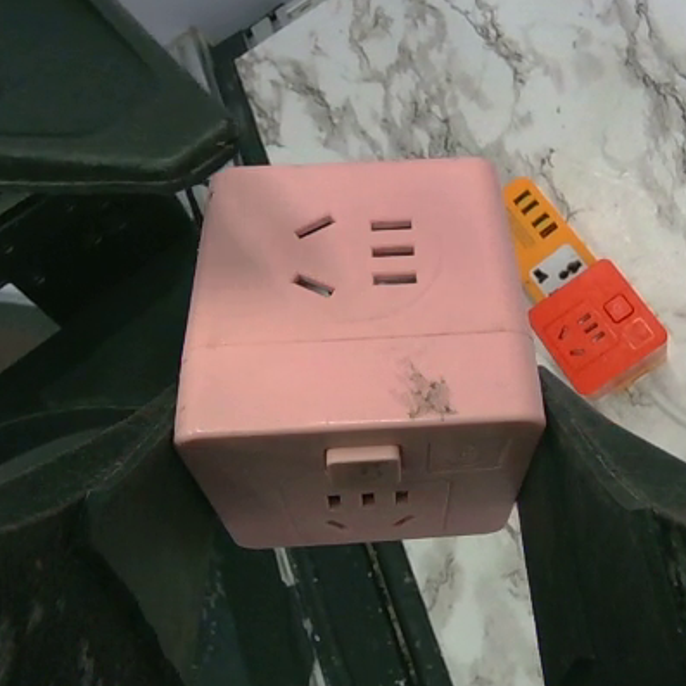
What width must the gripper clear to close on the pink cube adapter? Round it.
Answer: 6 centimeters
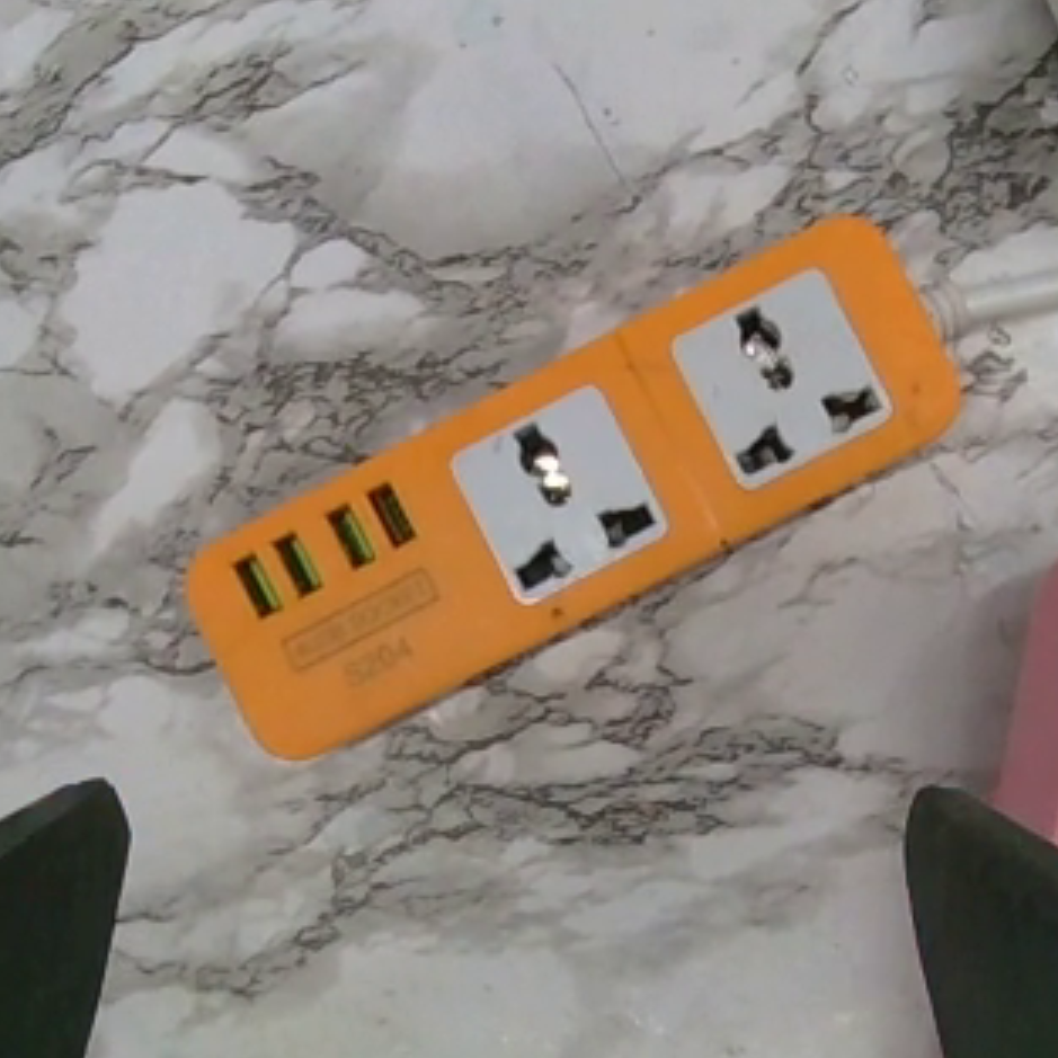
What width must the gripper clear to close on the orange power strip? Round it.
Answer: 5 centimeters
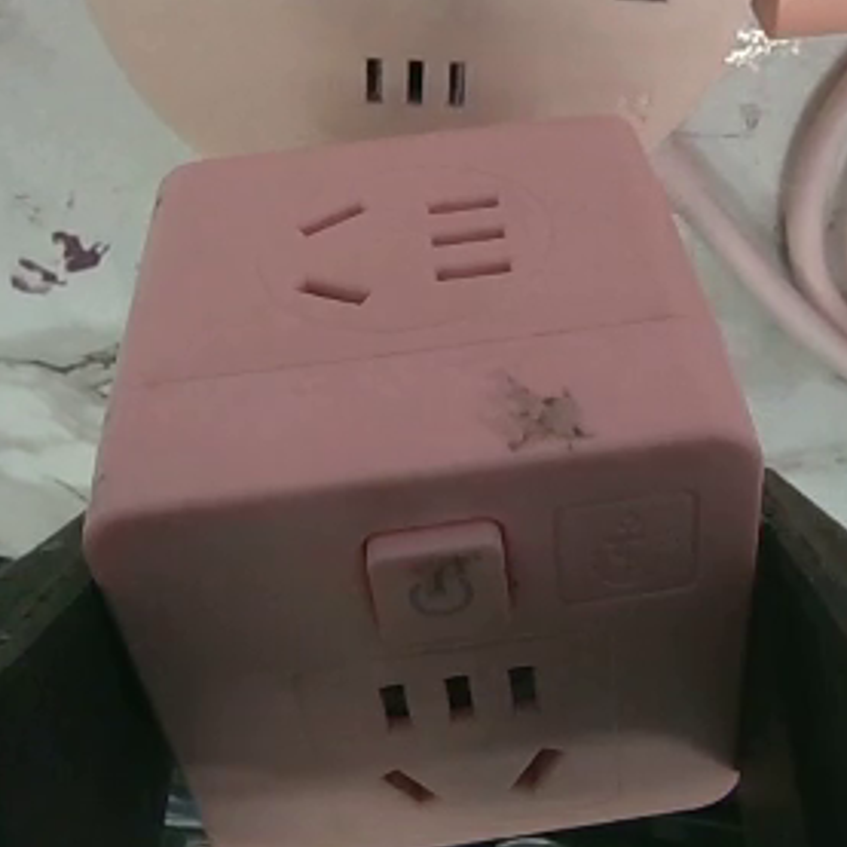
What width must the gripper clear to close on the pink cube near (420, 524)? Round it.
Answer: 6 centimeters
